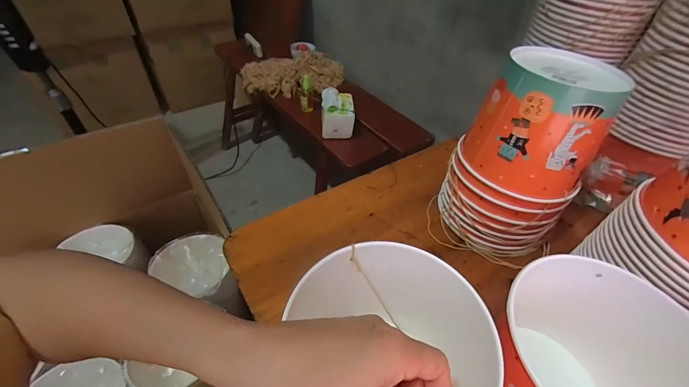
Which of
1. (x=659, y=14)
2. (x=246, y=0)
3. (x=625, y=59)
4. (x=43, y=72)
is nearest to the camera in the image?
(x=659, y=14)

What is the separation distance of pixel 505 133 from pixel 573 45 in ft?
0.777

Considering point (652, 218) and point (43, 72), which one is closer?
point (652, 218)

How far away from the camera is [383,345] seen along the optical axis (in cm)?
17.6

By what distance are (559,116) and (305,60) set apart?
102.2cm

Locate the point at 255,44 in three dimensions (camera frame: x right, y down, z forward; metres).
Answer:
(-0.361, -0.605, 1.292)

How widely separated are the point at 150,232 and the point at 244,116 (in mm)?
898

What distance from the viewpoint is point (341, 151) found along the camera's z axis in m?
0.964

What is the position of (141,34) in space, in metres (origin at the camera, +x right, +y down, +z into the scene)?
(-0.954, -0.750, 1.521)

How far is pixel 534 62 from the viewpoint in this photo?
1.220 feet

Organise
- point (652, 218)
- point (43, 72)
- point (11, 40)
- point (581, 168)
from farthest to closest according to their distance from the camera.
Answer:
point (43, 72), point (11, 40), point (581, 168), point (652, 218)

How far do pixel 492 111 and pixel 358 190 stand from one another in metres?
0.240

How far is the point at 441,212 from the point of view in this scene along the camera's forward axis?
1.642ft

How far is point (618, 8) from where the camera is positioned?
1.371ft

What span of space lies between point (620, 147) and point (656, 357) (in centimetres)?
32.2

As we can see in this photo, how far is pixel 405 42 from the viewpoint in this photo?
1120mm

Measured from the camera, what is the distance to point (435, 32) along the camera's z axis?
3.404 ft

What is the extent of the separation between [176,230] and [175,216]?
0.039 m

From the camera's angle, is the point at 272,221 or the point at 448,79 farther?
the point at 448,79

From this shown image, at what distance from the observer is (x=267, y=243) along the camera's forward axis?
1.448 feet

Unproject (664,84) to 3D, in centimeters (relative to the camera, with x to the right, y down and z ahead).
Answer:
(41.1, -14.0, 39.3)

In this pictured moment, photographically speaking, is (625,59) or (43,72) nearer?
(625,59)

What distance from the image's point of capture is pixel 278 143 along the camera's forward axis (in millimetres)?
1684
